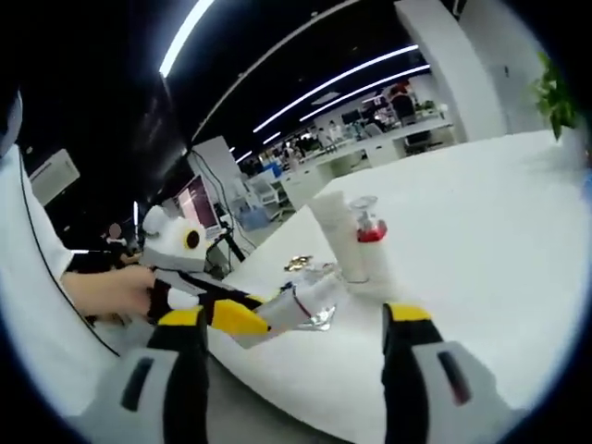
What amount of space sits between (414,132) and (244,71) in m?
2.682

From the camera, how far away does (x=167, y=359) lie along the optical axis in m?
0.052

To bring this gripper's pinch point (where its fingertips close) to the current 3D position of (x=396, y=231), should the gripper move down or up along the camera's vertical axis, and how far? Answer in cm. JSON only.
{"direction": "up", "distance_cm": 3.1}

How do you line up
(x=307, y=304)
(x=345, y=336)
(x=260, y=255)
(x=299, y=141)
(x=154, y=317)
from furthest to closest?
1. (x=299, y=141)
2. (x=260, y=255)
3. (x=345, y=336)
4. (x=154, y=317)
5. (x=307, y=304)

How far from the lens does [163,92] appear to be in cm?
42.6

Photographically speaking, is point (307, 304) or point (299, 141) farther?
point (299, 141)

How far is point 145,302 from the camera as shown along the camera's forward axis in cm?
17.7

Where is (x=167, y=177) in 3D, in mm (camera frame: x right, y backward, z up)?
(-483, -616, 169)

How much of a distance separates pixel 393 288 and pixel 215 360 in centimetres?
35.9

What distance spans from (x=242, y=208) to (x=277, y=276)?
12.805ft

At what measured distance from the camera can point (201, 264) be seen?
8.94 inches

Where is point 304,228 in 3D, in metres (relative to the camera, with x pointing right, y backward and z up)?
(0.040, -0.730, -0.025)

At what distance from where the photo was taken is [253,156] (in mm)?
5160

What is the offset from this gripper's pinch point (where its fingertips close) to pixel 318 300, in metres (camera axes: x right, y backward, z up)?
(0.009, -0.021, -0.009)

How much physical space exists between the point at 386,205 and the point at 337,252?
14.26 inches

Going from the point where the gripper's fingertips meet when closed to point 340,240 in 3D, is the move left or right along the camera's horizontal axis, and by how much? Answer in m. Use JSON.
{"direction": "right", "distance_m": 0.056}

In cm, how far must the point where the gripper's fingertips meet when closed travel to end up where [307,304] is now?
2.4

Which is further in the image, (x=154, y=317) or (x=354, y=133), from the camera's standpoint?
(x=354, y=133)

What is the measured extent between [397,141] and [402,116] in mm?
1628

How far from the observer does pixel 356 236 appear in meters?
0.262

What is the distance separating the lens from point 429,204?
43.0 centimetres

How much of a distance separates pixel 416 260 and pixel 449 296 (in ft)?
0.362

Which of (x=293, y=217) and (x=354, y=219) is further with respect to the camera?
(x=293, y=217)

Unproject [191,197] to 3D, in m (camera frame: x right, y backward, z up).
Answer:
(-0.456, -0.770, 0.105)

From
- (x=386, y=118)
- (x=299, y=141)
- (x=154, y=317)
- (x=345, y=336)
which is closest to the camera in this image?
(x=154, y=317)

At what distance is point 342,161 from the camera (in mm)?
3208

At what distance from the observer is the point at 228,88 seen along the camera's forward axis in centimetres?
274.7
